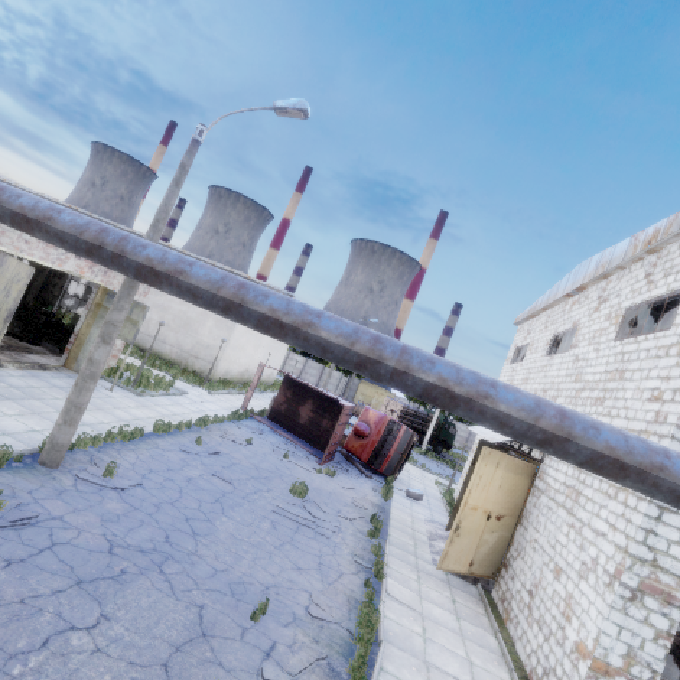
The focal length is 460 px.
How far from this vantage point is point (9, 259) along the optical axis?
13687 millimetres

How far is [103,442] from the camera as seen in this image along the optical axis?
13.5 metres

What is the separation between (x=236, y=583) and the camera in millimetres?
9383

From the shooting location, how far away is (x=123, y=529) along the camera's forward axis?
31.2ft

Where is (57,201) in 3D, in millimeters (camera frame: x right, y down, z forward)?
(-22388, -10944, 35108)

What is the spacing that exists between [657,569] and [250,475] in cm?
1170

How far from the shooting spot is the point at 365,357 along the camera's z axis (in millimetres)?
5548

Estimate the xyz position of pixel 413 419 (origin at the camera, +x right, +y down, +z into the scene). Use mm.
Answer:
(7334, 7972, 47512)

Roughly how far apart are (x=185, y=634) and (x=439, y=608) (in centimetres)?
750

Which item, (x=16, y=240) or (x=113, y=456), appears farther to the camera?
(x=16, y=240)

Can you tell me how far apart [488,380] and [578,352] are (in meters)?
12.2

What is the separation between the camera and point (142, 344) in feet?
110

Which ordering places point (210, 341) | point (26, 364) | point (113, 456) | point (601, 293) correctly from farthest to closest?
point (210, 341) > point (26, 364) > point (601, 293) > point (113, 456)

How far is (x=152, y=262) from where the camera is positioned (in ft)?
19.8

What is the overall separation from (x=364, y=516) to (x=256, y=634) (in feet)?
30.8

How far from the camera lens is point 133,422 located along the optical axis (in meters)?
16.6

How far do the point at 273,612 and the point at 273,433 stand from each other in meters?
16.2

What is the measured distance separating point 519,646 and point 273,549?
21.5 ft

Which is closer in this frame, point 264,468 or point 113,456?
point 113,456

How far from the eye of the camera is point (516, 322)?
27.3 m

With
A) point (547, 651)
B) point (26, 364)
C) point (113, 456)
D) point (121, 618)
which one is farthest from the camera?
point (26, 364)

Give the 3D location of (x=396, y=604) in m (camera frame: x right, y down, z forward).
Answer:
(1.34, 6.41, 11.62)

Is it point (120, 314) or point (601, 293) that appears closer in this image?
point (120, 314)
